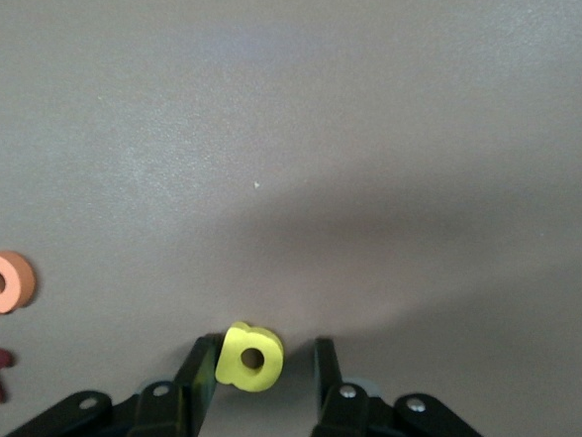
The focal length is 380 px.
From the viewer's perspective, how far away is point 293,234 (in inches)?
6.08

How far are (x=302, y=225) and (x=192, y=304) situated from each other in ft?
0.183

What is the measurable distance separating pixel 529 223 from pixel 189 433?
14.7 centimetres

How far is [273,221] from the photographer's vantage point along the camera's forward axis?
154mm

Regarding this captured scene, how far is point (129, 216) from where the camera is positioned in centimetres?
15.6

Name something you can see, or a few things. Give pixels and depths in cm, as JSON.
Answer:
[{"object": "yellow rounded letter", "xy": [250, 356], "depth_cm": 15.7}]

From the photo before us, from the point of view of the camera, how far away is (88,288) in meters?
0.159

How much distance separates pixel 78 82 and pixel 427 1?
141mm

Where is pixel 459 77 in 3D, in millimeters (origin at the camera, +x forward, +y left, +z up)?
(148, -66, 55)

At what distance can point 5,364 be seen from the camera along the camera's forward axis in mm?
159

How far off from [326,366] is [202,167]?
0.290 ft

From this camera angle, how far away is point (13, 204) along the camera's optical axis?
0.515 ft

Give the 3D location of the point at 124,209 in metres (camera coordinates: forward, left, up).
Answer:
(0.156, 0.068, 0.004)

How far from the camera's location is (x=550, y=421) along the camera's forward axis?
6.17 inches

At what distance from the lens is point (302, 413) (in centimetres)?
16.0
